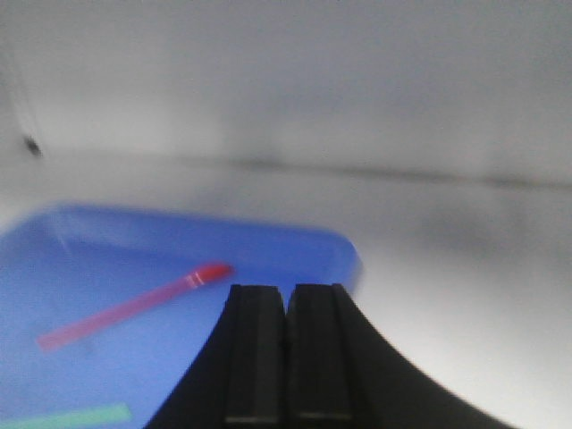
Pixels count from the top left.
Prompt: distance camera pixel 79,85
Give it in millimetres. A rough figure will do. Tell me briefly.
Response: About 625 millimetres.

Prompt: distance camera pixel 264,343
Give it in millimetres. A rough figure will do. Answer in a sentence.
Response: It's 95 millimetres away.

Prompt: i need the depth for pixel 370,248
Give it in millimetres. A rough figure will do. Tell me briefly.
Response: Close to 371 millimetres.

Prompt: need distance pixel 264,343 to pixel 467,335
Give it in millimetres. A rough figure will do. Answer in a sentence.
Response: That's roughly 228 millimetres.

